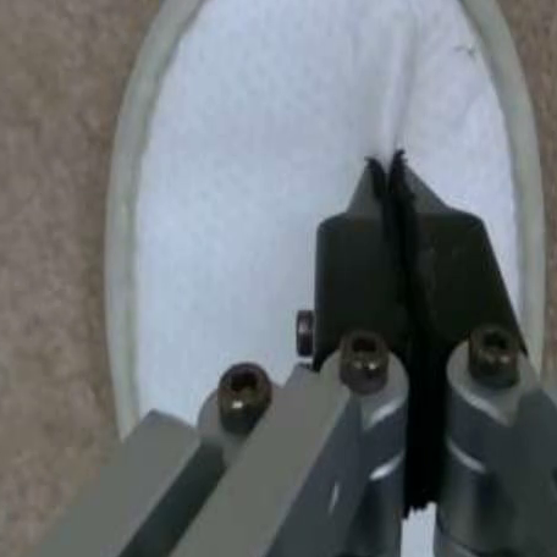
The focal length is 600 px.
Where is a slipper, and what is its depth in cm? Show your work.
Position in the image: (332, 36)
Endpoints: (110, 179), (532, 112)
Size in pixels = √((532 - 110)² + (179 - 112)²) = 427 px
Physical size ≈ 11.4 cm
Distance = focal length · physical size / size in pixels = 600 · 11.4 / 427 = 16.0 cm
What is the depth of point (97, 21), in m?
0.16
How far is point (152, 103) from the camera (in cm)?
15.4
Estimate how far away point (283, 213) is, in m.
0.16
